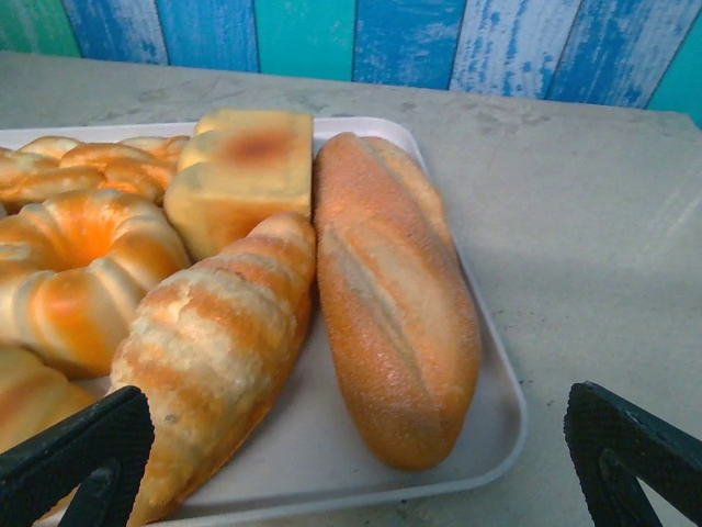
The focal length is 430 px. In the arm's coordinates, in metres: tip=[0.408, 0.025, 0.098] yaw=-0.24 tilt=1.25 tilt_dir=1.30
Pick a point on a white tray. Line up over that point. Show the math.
White tray: pixel (305, 461)
Going straight down, the gripper lands at: (344, 508)
Gap right in the picture ~ -0.016 m
Gap up in the picture ~ 0.019 m
Picture right, in the arm's axes = (cos(yaw), sin(yaw)) = (cos(-0.24), sin(-0.24)) = (0.971, -0.238)
Picture up, in the arm's axes = (-sin(yaw), cos(yaw)) = (0.238, 0.971)
Move = gap right * picture right + gap up * picture up = -0.016 * (0.971, -0.238) + 0.019 * (0.238, 0.971) = (-0.011, 0.022) m
Goal = tip + move = (0.408, 0.025) + (-0.011, 0.022) = (0.397, 0.047) m
Distance to move = sqrt((-0.011)**2 + 0.022**2) = 0.025 m
Already lined up (within 0.02 m)? 0.025 >= 0.02, so no
